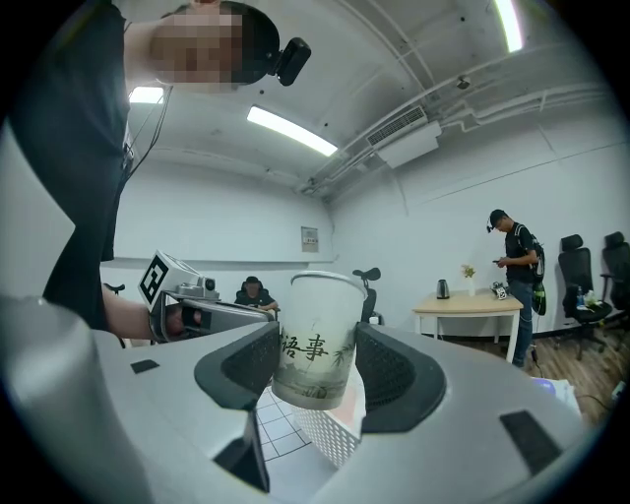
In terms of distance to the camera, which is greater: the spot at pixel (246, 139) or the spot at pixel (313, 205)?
The spot at pixel (313, 205)
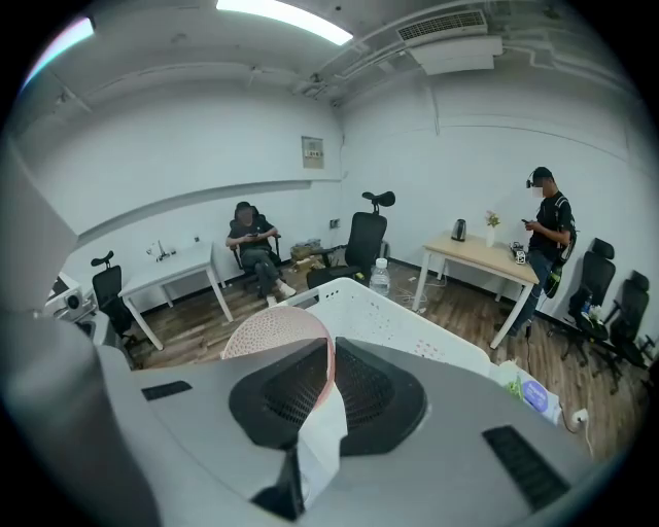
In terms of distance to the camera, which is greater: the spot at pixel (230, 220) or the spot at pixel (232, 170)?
The spot at pixel (230, 220)
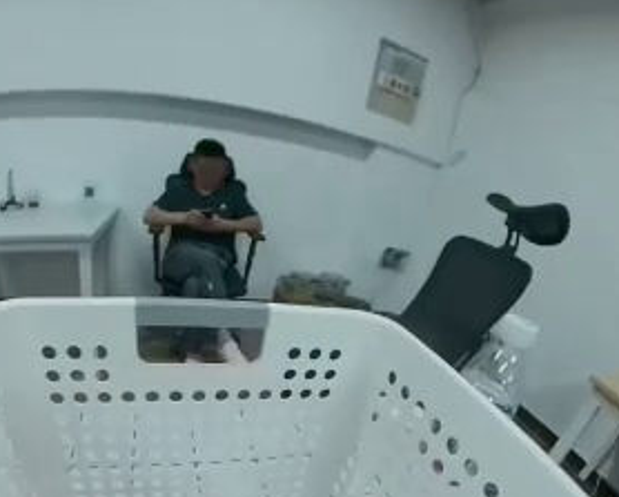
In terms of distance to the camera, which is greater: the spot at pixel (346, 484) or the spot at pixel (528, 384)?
The spot at pixel (528, 384)
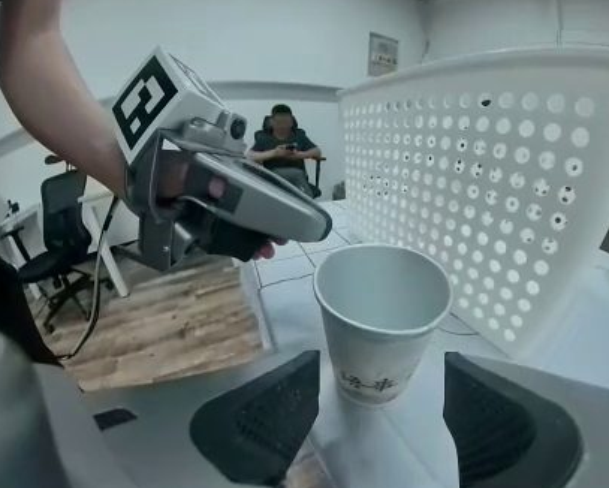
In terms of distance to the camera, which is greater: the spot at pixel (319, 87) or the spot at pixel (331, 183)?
The spot at pixel (331, 183)
